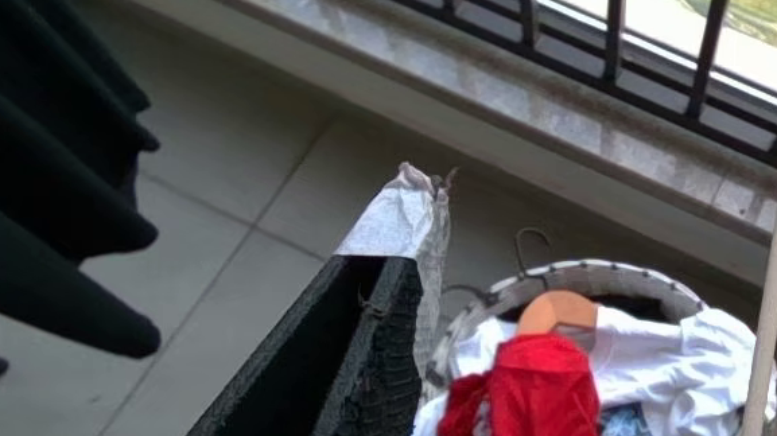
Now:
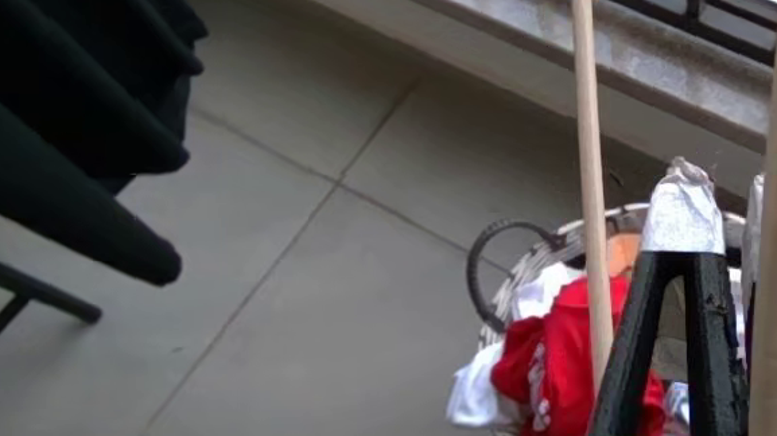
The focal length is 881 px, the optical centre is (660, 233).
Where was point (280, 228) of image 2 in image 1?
[197, 272]
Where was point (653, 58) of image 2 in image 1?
[572, 115]
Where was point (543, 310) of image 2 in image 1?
[483, 367]
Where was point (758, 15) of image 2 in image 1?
[670, 79]
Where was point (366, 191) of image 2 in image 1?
[285, 234]
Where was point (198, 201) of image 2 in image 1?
hidden
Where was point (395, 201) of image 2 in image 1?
[314, 243]
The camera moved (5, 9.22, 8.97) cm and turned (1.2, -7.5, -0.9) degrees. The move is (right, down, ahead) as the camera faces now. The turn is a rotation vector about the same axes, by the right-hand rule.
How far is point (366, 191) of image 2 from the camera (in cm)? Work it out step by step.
In image 1: (285, 234)
Lens distortion: small
Without the rotation = (285, 234) rotated by (-1.2, 7.5, 0.9) degrees = (415, 247)
Disparity in y = 247 - 191 = 56 px
Pixels from centre = 247 - 233 = 14 px
Depth = (focal length * move down - pixels from centre * move ahead) / disparity = (881 * 9.22 - 14 * 8.97) / 56 = (8122.82 - 125.58) / 56 = 7997.24 / 56 = 142.8 cm
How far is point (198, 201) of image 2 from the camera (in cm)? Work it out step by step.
In image 1: hidden, so can't triangulate
Depth by eye: about 142.6 cm
